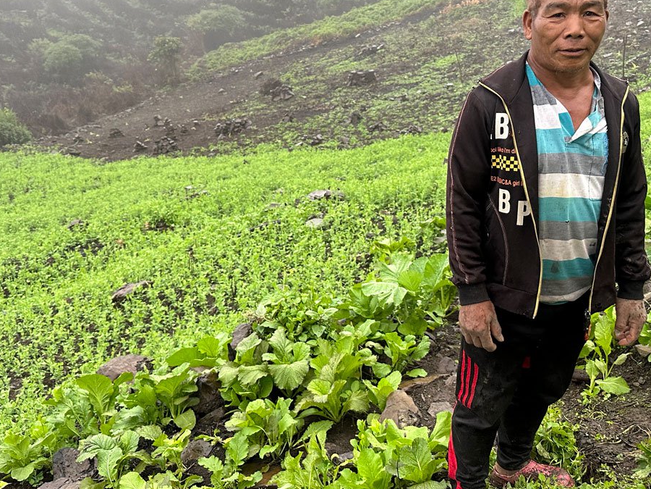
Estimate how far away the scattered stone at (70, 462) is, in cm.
320.3
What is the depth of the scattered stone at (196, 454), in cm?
310.5
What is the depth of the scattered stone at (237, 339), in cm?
393.9
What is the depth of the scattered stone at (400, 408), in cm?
304.7
